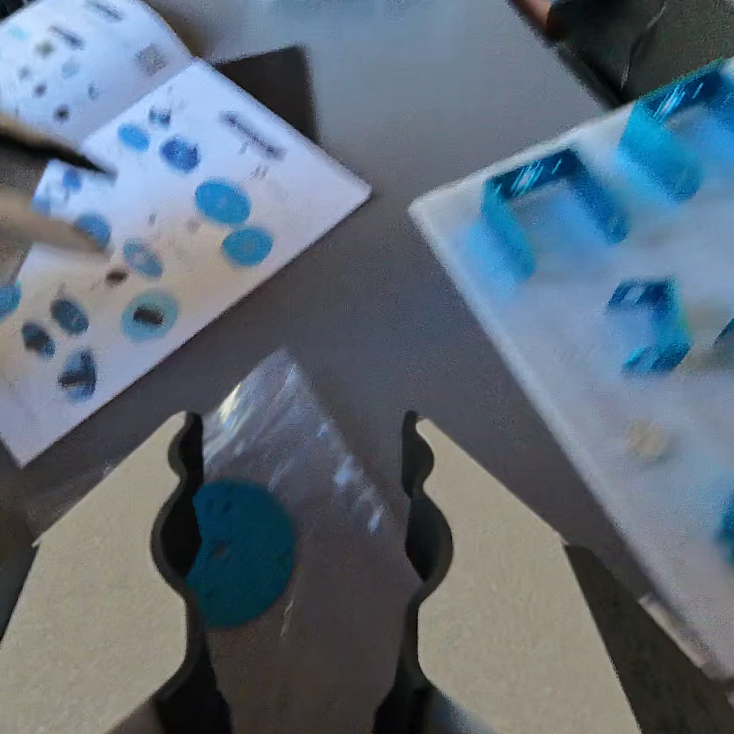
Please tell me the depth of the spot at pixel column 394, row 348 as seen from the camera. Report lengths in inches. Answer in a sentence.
The distance from the camera to the spot at pixel column 394, row 348 is 13.7 in.

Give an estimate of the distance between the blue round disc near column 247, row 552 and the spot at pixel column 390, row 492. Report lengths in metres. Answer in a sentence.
The vector from the blue round disc near column 247, row 552 to the spot at pixel column 390, row 492 has a length of 0.082 m.

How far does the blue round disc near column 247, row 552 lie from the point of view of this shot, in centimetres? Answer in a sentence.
The range from the camera to the blue round disc near column 247, row 552 is 28.6 cm.

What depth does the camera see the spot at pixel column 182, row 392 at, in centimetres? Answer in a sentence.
The depth of the spot at pixel column 182, row 392 is 34.5 cm.

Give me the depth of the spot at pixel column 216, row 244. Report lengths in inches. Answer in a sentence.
The spot at pixel column 216, row 244 sits 15.9 in from the camera.

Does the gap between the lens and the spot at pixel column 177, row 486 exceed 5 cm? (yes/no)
Yes.

